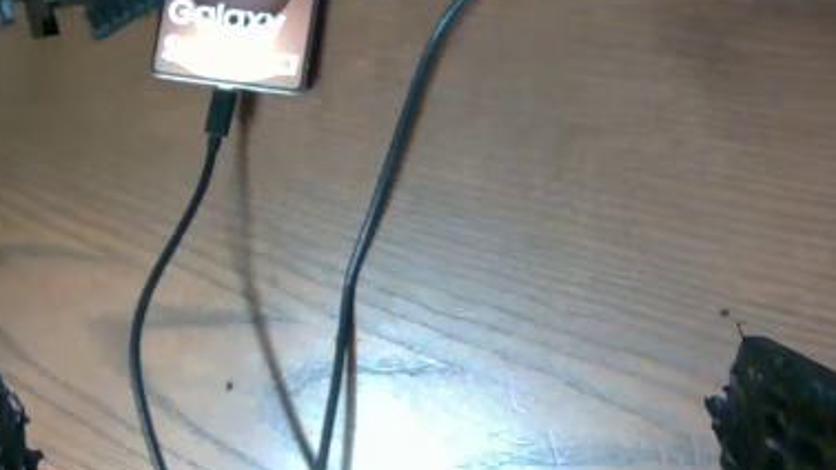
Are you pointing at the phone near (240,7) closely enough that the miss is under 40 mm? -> No
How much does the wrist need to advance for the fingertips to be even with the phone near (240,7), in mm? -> 282 mm
